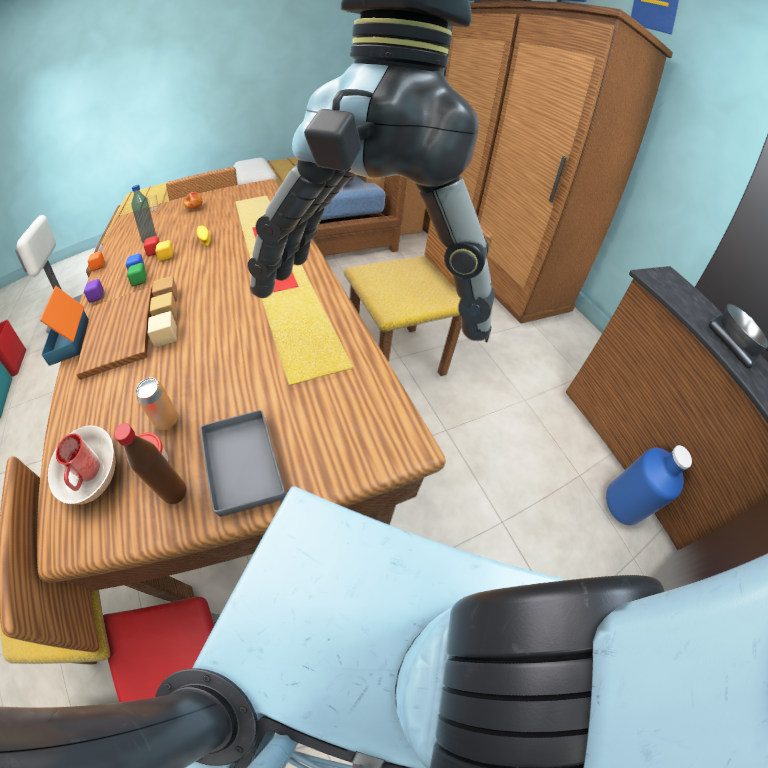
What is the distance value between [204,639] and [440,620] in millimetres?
817

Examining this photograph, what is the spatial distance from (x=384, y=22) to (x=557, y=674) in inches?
12.77

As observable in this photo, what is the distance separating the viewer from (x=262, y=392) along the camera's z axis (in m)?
0.80

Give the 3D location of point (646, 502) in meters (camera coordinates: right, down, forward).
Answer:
(1.119, 0.505, 1.209)

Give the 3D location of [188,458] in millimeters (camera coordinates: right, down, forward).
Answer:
(-406, 155, 669)

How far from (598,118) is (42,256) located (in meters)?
3.38

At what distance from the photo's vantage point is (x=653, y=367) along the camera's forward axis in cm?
130.0

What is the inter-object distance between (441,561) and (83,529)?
722 millimetres

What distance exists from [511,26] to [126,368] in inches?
99.25

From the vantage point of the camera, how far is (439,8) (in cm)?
11.7

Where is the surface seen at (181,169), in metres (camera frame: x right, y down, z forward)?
(-1.893, -2.005, 2.612)

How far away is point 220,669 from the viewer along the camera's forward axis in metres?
0.21

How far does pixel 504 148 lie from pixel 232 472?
7.275 feet

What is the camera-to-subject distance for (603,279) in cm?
218.8

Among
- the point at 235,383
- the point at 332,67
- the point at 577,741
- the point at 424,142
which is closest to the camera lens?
the point at 577,741

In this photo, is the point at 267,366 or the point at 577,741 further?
the point at 267,366

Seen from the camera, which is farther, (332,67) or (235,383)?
(332,67)

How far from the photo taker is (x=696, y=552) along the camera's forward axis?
3.286 ft

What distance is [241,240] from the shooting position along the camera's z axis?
1254 millimetres

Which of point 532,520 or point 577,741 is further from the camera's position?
point 532,520

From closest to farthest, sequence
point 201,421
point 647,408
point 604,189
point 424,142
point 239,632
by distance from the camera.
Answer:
point 424,142
point 239,632
point 201,421
point 647,408
point 604,189

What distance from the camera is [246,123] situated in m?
2.57

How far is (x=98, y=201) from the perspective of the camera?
2.38m
